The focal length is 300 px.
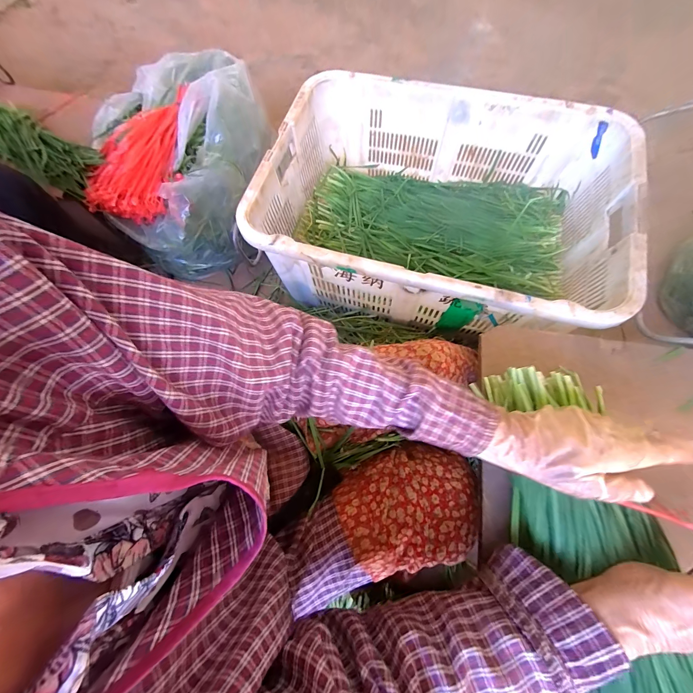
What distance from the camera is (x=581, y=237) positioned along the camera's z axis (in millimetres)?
637

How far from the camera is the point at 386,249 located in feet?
2.384

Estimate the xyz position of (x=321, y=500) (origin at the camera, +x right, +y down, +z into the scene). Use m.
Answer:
(-0.035, 0.221, 0.426)

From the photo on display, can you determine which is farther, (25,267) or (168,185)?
(168,185)

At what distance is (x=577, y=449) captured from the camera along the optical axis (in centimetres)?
24.0

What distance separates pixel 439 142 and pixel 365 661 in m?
0.916

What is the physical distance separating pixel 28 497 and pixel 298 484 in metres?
0.323

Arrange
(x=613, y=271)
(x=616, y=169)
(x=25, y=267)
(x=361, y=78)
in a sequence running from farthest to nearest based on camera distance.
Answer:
(x=361, y=78), (x=616, y=169), (x=613, y=271), (x=25, y=267)

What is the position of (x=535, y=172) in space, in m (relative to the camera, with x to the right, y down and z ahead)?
(0.452, -0.417, 0.710)

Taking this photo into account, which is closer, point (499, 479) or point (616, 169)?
point (499, 479)

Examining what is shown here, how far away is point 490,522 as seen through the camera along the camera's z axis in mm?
344

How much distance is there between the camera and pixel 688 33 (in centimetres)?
125.1

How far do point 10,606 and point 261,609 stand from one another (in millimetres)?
177

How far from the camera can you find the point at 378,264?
485 millimetres

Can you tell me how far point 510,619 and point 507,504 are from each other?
0.370 feet

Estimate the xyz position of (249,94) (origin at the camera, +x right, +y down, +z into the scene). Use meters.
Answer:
(-0.220, -0.573, 0.674)

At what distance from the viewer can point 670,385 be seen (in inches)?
15.65

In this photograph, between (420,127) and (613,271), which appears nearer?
(613,271)

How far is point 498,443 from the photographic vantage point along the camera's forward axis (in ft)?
0.840

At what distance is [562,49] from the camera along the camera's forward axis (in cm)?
119.2

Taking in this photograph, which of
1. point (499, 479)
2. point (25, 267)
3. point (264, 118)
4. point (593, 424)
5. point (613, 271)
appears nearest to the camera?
point (25, 267)

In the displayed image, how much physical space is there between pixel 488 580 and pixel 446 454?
0.621 feet

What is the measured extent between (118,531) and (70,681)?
0.206ft
